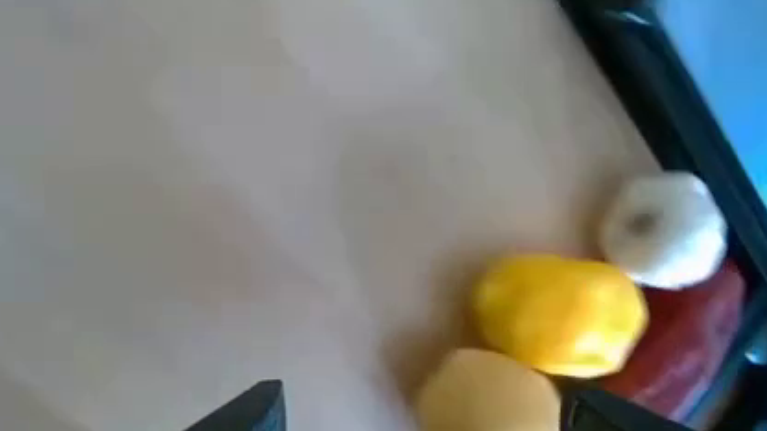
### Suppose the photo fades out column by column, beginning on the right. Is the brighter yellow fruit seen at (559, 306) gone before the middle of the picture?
yes

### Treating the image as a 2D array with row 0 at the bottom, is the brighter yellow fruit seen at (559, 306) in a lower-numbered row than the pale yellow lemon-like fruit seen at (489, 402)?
no

